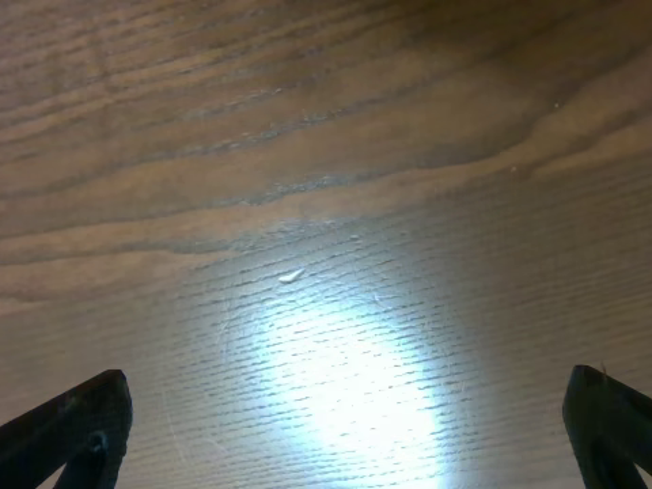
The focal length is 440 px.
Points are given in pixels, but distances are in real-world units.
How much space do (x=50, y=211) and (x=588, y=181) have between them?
251 millimetres

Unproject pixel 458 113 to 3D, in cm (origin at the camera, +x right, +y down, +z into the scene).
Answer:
(5.8, -5.7, 18.9)

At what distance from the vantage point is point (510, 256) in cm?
20.3

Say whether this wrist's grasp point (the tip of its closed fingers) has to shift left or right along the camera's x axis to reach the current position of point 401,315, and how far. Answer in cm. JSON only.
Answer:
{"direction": "right", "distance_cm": 3.4}

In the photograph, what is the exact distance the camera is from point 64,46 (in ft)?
0.639

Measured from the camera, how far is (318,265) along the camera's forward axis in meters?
0.212

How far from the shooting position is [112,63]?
19.5 cm

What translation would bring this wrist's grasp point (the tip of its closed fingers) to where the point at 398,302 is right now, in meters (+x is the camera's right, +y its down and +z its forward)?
(0.032, -0.006, 0.119)

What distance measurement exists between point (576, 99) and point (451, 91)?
54 mm

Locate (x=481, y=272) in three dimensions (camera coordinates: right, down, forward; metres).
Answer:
(0.074, 0.013, 0.207)

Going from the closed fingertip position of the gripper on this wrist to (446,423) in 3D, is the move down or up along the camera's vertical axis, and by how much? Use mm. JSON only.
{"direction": "down", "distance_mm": 60}

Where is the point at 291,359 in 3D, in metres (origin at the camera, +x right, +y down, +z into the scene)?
(-0.017, 0.059, 0.226)

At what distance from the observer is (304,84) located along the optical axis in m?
0.191

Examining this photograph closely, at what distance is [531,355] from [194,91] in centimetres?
20.3

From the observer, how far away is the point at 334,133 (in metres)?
0.195

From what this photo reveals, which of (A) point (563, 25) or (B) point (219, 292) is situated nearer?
(A) point (563, 25)

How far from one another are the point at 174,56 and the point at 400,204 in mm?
118

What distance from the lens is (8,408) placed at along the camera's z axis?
24.8 centimetres

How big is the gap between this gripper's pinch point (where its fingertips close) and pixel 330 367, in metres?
0.134

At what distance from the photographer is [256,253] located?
213 mm

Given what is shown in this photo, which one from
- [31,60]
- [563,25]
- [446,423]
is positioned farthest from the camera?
[446,423]

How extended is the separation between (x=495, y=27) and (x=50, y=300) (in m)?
0.246

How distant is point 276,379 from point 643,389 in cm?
18.7

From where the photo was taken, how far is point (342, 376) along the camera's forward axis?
22.7 centimetres

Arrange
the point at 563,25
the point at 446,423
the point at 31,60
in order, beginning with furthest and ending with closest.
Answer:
1. the point at 446,423
2. the point at 31,60
3. the point at 563,25

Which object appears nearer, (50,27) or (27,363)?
(50,27)
